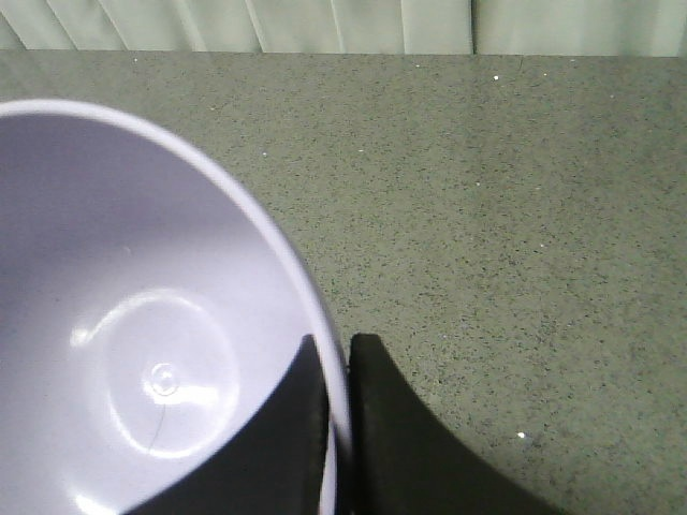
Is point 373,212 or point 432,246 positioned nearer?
point 432,246

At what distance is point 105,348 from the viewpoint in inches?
6.63

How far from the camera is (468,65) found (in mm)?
708

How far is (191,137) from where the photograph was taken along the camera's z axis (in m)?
0.728

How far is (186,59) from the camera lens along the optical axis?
2.863ft

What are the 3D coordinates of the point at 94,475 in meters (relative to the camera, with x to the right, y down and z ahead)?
(-0.072, 0.069, 0.158)

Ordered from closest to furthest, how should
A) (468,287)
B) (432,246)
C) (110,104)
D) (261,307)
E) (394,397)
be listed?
(394,397), (261,307), (468,287), (432,246), (110,104)

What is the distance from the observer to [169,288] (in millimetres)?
167

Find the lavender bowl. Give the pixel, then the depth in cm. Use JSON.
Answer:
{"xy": [141, 322], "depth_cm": 16.8}

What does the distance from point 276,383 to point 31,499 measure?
0.076m

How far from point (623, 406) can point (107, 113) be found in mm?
399

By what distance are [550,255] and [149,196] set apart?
41.7cm

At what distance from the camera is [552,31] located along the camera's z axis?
0.655 metres

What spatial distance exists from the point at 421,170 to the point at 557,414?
29.9cm

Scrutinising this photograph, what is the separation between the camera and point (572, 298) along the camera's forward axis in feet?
1.486

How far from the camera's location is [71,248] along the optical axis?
0.159 m

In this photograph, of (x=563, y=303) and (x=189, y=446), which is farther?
(x=563, y=303)

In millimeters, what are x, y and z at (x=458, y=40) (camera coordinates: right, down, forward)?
(149, -258, 693)
